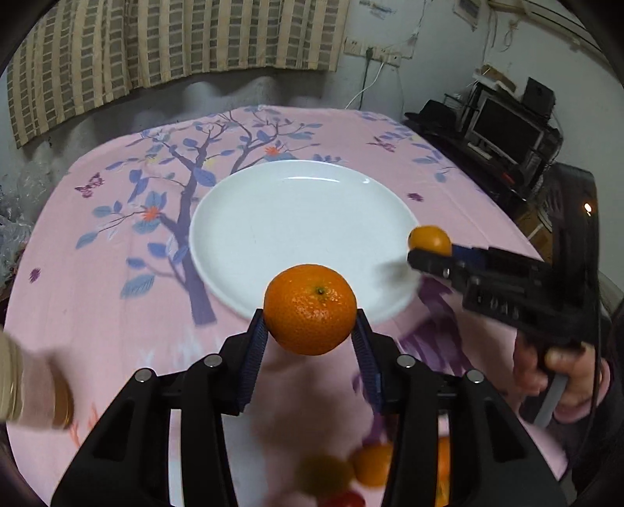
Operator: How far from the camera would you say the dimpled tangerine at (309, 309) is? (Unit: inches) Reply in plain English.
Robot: The camera is separated from the dimpled tangerine at (309, 309) by 4.0 in.
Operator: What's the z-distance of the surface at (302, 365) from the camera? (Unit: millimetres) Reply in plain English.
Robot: Seen from the camera, the surface at (302, 365) lies at a depth of 183 mm.
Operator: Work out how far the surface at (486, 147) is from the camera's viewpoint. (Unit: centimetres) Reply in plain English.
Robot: From the lens, the surface at (486, 147) is about 107.0 cm away.
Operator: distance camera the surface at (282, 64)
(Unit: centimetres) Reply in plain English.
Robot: The surface at (282, 64) appears at a camera distance of 63.7 cm.
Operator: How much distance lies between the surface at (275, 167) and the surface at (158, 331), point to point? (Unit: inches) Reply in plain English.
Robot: The 3D distance between the surface at (275, 167) and the surface at (158, 331) comes to 10.1 in.
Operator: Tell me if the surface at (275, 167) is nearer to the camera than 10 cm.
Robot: no
